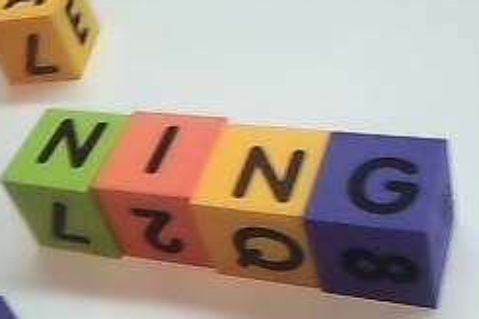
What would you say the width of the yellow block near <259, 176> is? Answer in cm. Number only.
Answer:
5.0
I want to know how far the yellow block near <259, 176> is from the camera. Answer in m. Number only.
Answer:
0.388
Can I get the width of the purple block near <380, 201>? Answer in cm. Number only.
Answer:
6.4
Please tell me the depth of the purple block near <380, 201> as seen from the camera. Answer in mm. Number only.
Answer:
360
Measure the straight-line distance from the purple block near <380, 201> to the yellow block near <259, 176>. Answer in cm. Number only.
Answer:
5.6
